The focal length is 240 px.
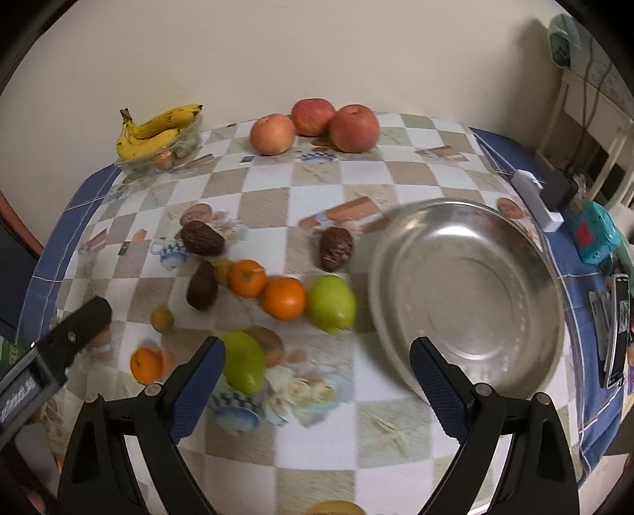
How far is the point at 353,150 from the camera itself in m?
0.33

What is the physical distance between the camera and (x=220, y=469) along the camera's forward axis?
0.15m

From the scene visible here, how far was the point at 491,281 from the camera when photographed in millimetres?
222

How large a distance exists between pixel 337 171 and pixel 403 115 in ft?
0.81

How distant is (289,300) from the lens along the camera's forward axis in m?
0.20

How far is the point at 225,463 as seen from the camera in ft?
0.51

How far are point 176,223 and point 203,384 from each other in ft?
0.93

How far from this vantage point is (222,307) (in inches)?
9.13

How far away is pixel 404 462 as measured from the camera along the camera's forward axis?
147 millimetres

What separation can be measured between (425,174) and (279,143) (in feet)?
0.72

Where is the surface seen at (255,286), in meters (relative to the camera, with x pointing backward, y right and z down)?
(-0.216, -0.055, 0.012)

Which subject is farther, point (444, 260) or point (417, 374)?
point (444, 260)

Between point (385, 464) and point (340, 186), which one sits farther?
point (340, 186)

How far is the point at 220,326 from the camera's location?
22.1 cm

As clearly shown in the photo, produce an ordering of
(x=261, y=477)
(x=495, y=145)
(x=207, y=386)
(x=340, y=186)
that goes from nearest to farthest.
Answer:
(x=207, y=386)
(x=261, y=477)
(x=340, y=186)
(x=495, y=145)

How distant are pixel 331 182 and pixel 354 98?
0.847 ft

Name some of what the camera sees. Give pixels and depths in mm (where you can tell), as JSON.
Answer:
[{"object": "plain cream wall", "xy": [246, 52]}, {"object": "table", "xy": [396, 432], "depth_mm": 163}]

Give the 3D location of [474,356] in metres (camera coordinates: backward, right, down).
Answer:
(-0.187, 0.152, 0.080)
